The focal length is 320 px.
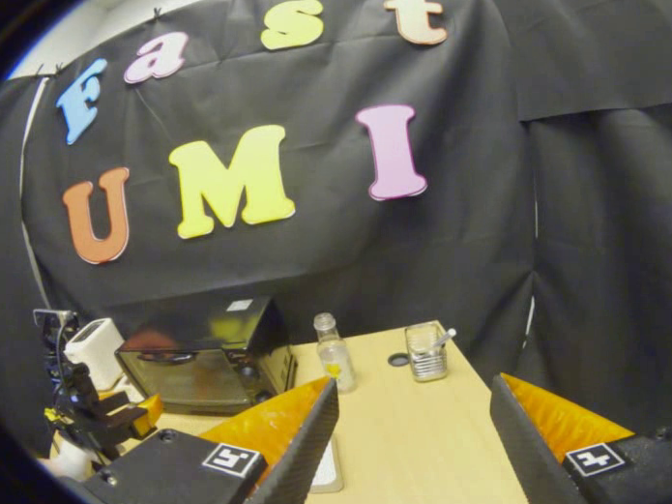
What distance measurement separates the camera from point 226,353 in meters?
0.470

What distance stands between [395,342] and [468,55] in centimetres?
102.5

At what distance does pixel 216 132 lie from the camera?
81.3cm

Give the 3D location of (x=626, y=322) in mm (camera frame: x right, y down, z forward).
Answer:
(721, 204, 505)

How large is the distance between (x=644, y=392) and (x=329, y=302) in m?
0.959

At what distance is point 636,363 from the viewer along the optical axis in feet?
1.486

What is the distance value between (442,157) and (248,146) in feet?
1.864

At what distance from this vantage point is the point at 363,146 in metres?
0.826

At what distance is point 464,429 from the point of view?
0.391 metres

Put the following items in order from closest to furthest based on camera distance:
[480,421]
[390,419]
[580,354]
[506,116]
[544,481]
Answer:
1. [544,481]
2. [480,421]
3. [390,419]
4. [580,354]
5. [506,116]

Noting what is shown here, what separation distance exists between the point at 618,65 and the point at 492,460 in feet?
3.170

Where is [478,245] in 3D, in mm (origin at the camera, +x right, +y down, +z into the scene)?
(440, -27, 890)

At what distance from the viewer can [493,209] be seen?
869 millimetres

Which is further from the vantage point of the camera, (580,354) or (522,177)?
(522,177)

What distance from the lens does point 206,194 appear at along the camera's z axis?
0.845 m

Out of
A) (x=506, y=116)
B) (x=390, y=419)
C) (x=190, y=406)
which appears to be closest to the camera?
(x=390, y=419)

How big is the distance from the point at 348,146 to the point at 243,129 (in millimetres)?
319

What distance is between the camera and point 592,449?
0.156 ft

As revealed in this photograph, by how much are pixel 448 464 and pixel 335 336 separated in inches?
12.74

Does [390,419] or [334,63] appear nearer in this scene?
[390,419]

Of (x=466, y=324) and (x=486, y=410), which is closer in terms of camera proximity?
(x=486, y=410)

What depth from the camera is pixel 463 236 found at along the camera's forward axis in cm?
88.5

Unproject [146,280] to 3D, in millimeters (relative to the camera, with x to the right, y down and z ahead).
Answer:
(-625, 90, 864)
